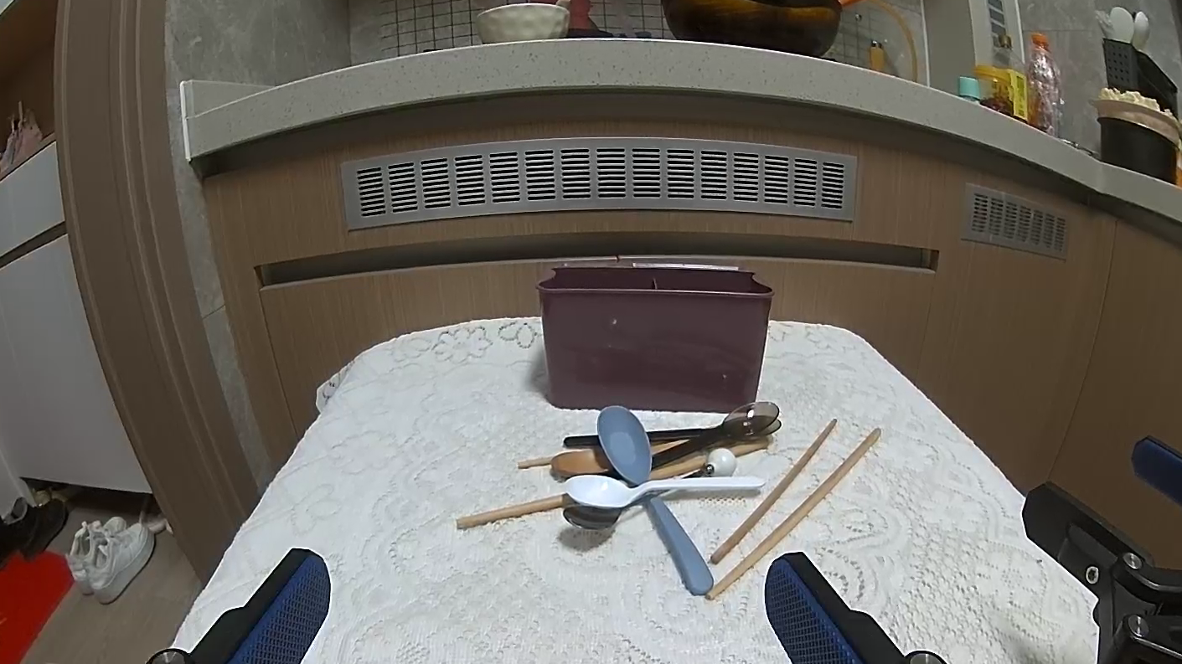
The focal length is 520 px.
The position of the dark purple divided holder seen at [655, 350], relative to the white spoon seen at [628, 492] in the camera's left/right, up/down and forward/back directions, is 35 millimetres to the right, 98 millimetres up and 83 millimetres forward.
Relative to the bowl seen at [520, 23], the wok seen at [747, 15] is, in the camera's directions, 318 millimetres to the right, 109 millimetres up and 58 millimetres forward.
